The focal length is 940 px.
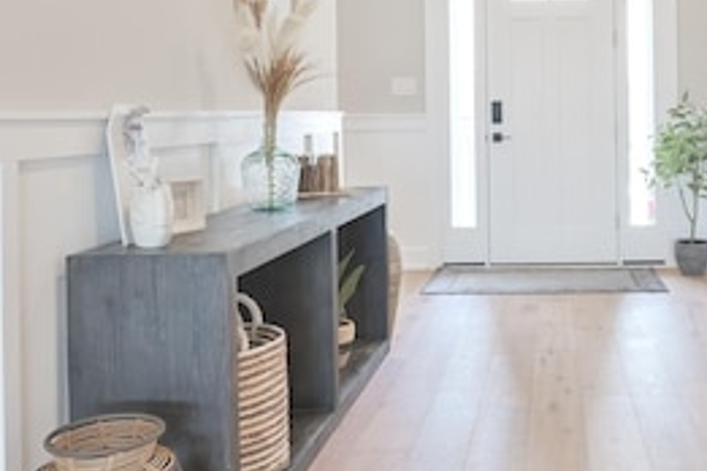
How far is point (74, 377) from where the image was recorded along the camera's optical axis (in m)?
2.15

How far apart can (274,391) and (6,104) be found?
97 cm

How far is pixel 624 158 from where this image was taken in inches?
225

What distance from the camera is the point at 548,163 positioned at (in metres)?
5.84

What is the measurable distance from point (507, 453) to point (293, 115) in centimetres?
178

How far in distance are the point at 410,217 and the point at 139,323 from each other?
158 inches

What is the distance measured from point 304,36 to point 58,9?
2.08 metres

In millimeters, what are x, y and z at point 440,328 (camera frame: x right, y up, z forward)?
(407, -417, 4390)

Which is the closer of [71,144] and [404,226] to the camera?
[71,144]

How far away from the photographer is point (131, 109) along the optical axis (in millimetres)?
2250

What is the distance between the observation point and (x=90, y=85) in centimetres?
223

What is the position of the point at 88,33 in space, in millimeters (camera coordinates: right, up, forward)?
(-580, 458, 2208)

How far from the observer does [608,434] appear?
2807 mm

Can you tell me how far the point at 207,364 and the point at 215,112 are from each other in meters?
1.13

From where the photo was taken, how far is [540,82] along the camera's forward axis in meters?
5.76

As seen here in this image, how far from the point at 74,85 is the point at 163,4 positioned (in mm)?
541

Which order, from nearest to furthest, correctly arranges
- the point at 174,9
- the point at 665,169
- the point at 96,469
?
the point at 96,469
the point at 174,9
the point at 665,169

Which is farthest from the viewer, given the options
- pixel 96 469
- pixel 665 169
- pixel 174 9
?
pixel 665 169

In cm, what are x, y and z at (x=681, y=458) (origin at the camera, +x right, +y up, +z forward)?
(90, -61, 257)

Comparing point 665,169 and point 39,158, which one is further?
point 665,169

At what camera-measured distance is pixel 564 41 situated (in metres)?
5.70

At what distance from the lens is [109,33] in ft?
7.58

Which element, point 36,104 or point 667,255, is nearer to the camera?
point 36,104
